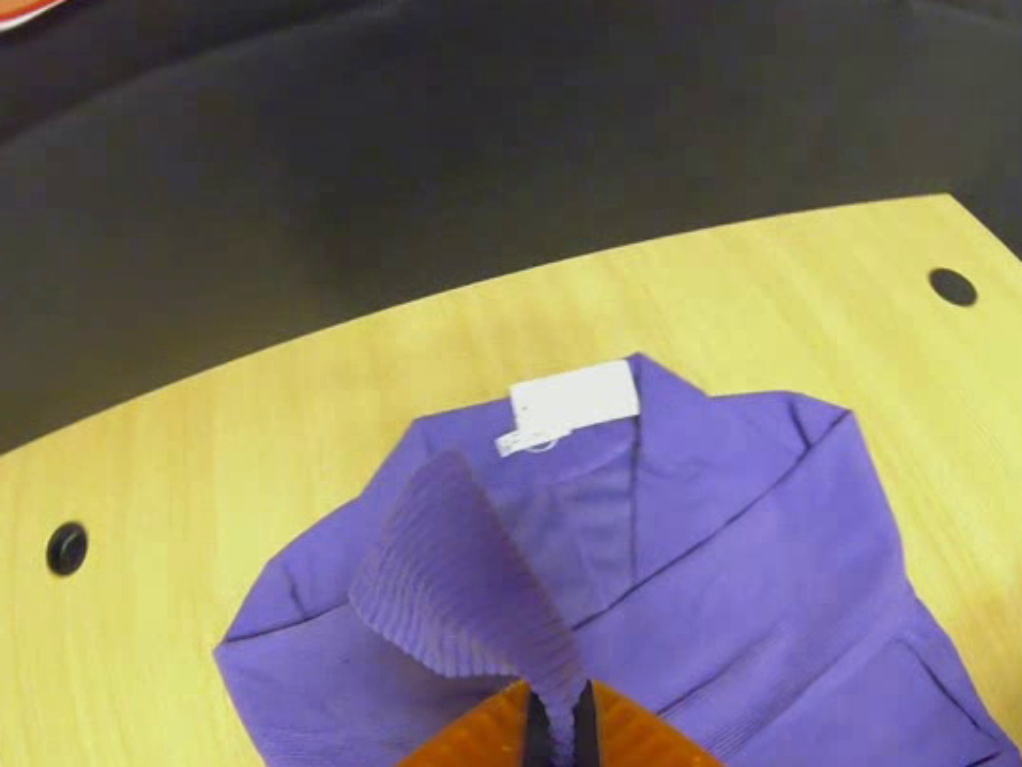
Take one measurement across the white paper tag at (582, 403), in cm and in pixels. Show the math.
Physical size ≈ 9.1 cm
Edge pixels: (514, 420), (637, 391)
Apparent size = √((637 − 514)² + (420 − 391)²) = 126 px
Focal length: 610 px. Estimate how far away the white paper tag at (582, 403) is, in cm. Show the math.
Distance from the camera = focal length × physical size ÷ apparent size = 610 × 9.1 ÷ 126 = 44.1 cm
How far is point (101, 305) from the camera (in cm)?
36.7
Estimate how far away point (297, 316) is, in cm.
47.2
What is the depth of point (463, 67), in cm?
29.4
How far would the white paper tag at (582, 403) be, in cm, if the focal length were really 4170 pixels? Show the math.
Distance from the camera = focal length × physical size ÷ apparent size = 4170 × 9.1 ÷ 126 = 301.2 cm
